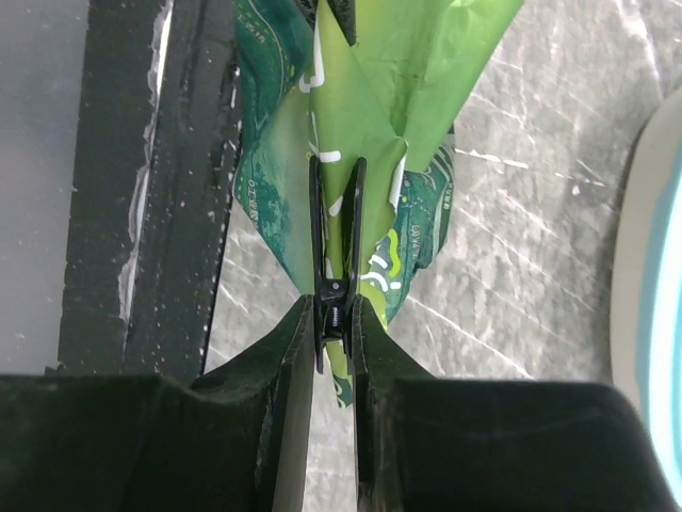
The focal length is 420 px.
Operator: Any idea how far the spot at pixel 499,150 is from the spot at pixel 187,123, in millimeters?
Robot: 232 millimeters
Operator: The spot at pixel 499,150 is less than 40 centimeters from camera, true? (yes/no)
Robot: yes
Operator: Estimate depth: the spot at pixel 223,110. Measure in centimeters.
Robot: 30.5 centimeters
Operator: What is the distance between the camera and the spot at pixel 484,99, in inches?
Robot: 12.1 inches
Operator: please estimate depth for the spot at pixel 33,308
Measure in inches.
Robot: 12.9 inches
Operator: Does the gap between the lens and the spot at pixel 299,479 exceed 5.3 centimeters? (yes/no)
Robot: yes
